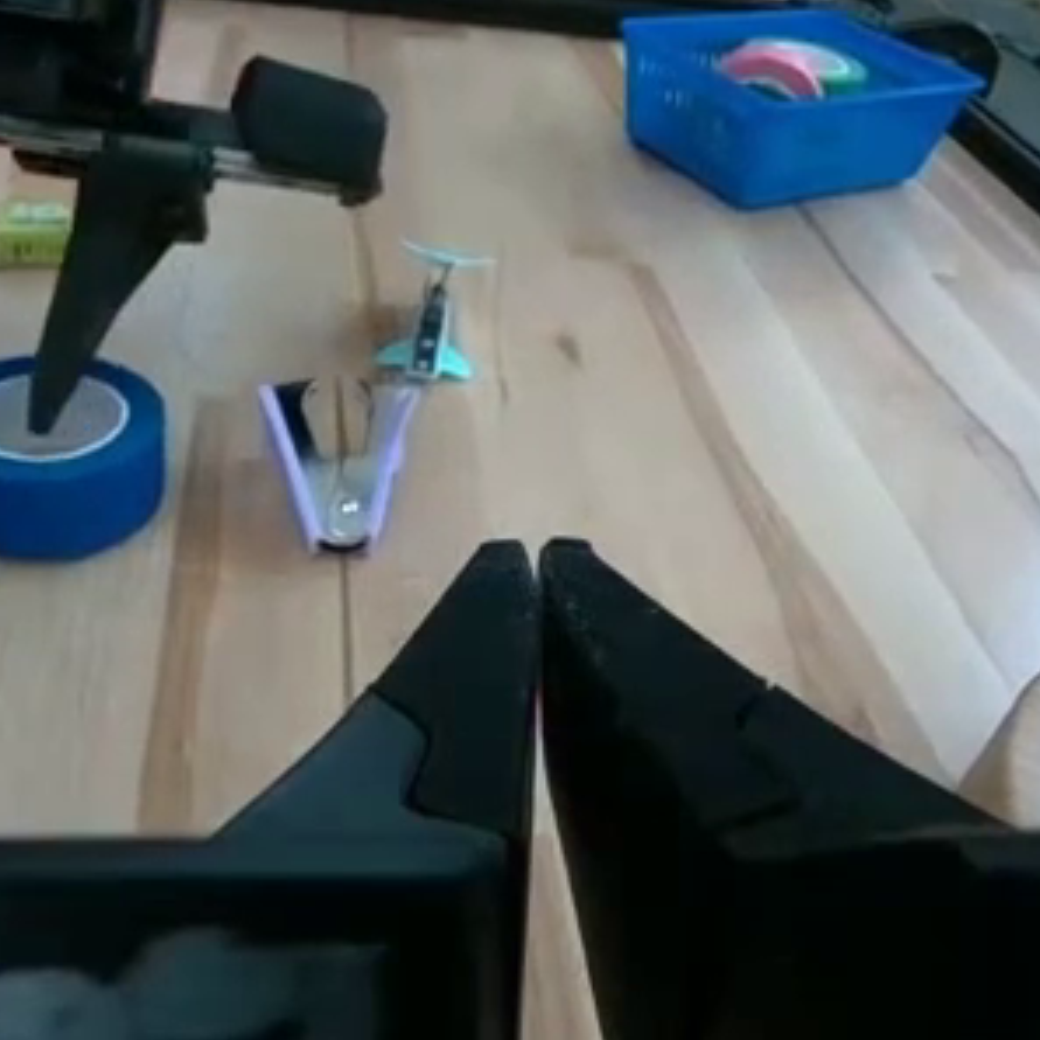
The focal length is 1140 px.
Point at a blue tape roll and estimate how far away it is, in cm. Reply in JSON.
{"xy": [29, 509], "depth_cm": 27.4}
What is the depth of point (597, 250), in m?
0.472
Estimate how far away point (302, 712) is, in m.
0.262
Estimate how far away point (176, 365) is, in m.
0.365
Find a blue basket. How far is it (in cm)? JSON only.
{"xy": [772, 152], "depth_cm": 50.8}
